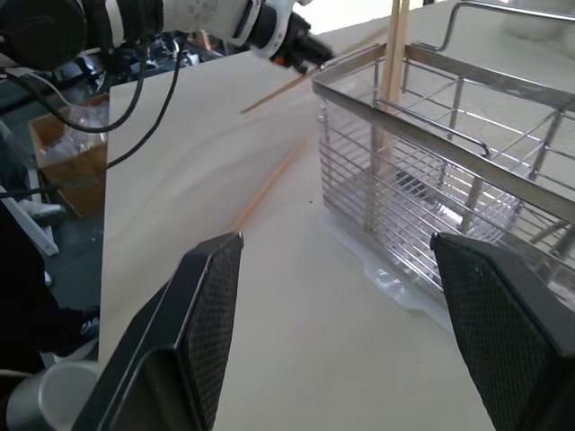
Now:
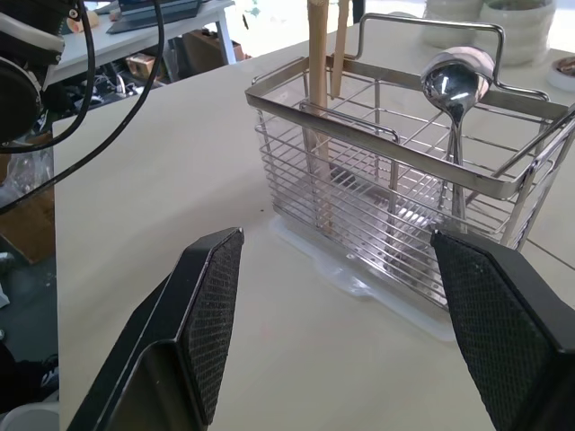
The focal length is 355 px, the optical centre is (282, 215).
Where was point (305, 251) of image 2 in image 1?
[353, 253]
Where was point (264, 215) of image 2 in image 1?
[313, 208]
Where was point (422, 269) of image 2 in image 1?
hidden
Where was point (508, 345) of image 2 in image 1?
on the gripper
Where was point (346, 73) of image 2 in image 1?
[425, 66]
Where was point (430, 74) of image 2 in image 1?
moved
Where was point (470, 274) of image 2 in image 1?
on the gripper
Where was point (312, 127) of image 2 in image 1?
[384, 127]
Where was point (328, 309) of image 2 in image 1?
[372, 319]
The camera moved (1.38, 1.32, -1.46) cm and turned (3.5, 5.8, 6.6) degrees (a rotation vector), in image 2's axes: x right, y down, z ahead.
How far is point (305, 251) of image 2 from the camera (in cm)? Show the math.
Same point in image 1: (353, 253)
Lens distortion: small
Corrected for the turn = (353, 253) rotated by (-3.5, -5.8, -6.6) degrees = (322, 268)
Shift in x = 322 - 305 = 17 px
Pixels from centre = 322 - 282 = 40 px
Depth = (focal length × move right - pixels from centre × move ahead) / shift = (355 × 1.38 - 40 × (-1.46)) / 17 = (489.9 - (-58.4)) / 17 = 548.3 / 17 = 32.3 cm
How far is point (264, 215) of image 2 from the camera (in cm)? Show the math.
Same point in image 1: (313, 208)
Lens distortion: small
Corrected for the turn = (313, 208) rotated by (-3.5, -5.8, -6.6) degrees = (277, 228)
Shift in x = 277 - 264 = 13 px
Pixels from centre = 277 - 282 = -5 px
Depth = (focal length × move right - pixels from centre × move ahead) / shift = (355 × 1.38 - (-5) × (-1.46)) / 13 = (489.9 - 7.3) / 13 = 482.6 / 13 = 37.1 cm
